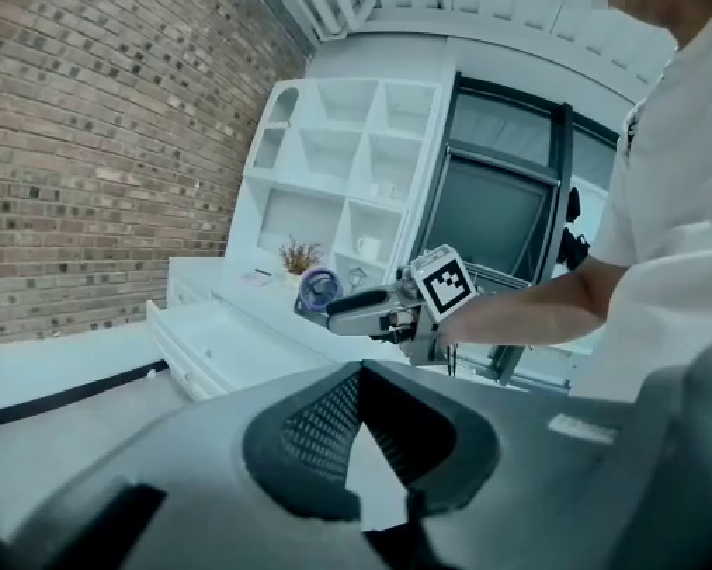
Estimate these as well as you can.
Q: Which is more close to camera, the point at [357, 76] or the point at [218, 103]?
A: The point at [218, 103]
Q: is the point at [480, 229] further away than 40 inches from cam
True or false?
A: True
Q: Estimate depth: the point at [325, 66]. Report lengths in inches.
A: 45.8 inches
